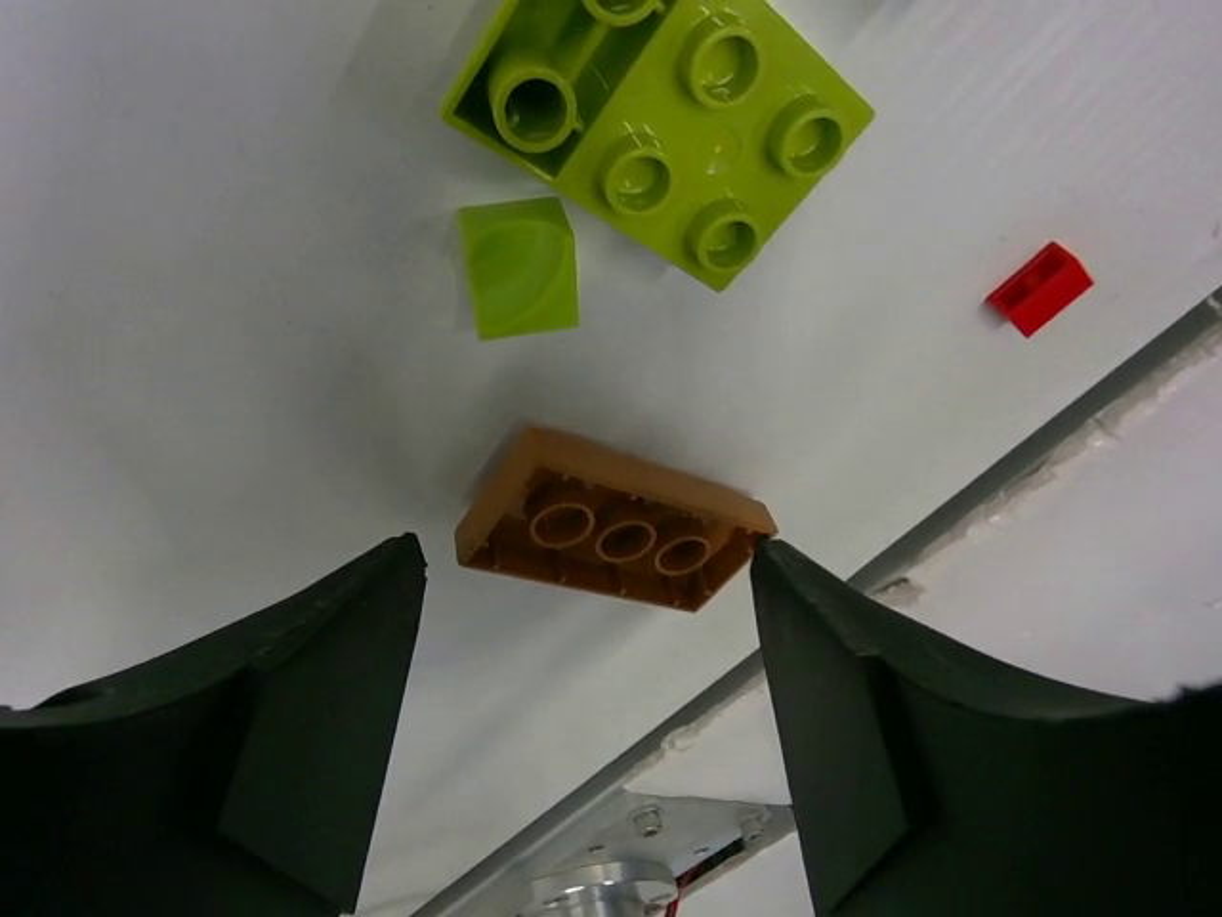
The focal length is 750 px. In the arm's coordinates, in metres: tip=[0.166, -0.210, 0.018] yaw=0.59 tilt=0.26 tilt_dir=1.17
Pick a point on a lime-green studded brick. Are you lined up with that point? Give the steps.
Lime-green studded brick: at (690, 119)
Where the gripper would land: (580, 537)
Error right in the picture ≈ 0.015 m
Error up in the picture ≈ 0.084 m
Picture right, in the arm's axes = (cos(yaw), sin(yaw)) = (cos(0.59), sin(0.59)) = (0.831, 0.556)
Picture up, in the arm's axes = (-sin(yaw), cos(yaw)) = (-0.556, 0.831)
Move = error right · picture right + error up · picture up = 0.015 · (0.831, 0.556) + 0.084 · (-0.556, 0.831) = (-0.034, 0.078) m
Target = tip + move = (0.166, -0.210) + (-0.034, 0.078) = (0.132, -0.132) m
Distance to move = √((-0.034)² + 0.078²) = 0.085 m
Lined up (within 0.02 m)? 0.085 ≥ 0.02, so no
